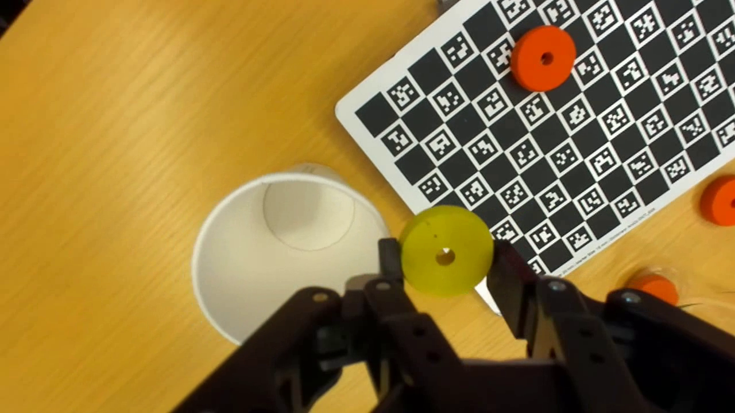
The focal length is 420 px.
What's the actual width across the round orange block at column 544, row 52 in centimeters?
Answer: 3.8
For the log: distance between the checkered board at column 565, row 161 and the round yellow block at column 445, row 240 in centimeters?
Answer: 16.2
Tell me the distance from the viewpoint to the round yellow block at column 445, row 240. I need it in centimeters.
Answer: 15.9
